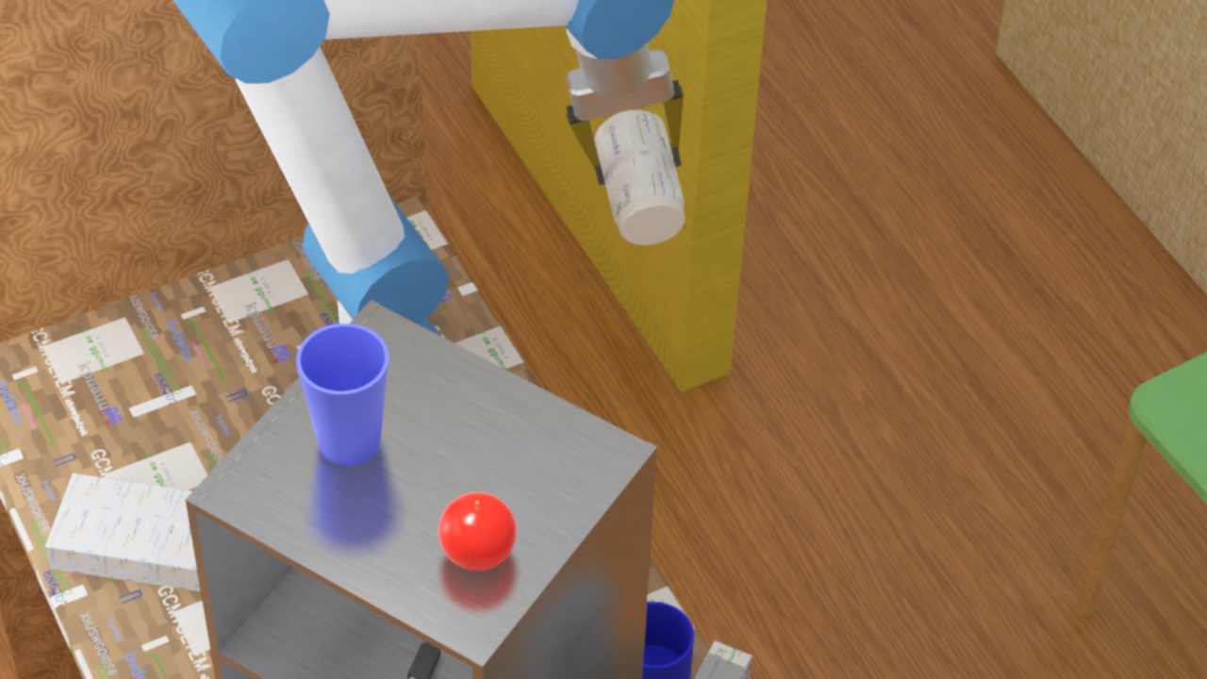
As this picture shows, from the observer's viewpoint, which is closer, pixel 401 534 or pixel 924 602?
pixel 401 534

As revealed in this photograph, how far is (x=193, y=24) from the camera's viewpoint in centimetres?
225.2

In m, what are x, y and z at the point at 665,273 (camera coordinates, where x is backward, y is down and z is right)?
(-3.740, -0.096, 0.089)

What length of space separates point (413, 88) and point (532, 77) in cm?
119.1

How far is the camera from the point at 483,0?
237.1 centimetres

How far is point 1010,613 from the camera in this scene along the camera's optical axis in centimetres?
361.8

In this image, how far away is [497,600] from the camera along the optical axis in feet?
6.680

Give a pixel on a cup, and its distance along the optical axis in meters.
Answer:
(345,389), 2.124 meters

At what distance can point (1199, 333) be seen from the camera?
12.991ft

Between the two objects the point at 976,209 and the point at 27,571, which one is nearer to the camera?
the point at 27,571

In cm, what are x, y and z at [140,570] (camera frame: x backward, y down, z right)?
(-255.5, 22.8, -45.8)

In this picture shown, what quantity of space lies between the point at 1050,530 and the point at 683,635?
1.344 m

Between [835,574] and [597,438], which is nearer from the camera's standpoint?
[597,438]

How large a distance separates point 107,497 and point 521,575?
69.2 centimetres

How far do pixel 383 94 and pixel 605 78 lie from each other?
12.53 inches

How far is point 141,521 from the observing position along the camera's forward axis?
2.573 m

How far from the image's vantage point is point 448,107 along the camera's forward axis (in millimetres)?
4235

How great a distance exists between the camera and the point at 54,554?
100.78 inches
